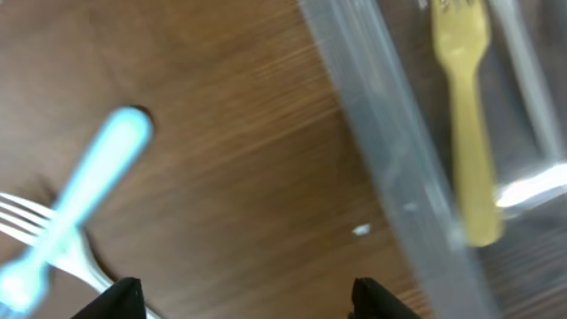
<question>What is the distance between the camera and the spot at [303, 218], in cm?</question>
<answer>approx. 25 centimetres</answer>
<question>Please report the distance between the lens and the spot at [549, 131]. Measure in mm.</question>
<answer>approx. 255 millimetres</answer>
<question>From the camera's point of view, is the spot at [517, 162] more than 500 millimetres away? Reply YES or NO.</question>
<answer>NO</answer>
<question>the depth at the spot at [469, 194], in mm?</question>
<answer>approx. 257 millimetres</answer>
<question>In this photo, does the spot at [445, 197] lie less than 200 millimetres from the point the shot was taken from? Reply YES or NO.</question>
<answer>NO</answer>
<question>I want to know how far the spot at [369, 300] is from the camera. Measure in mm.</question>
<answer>approx. 85 millimetres</answer>
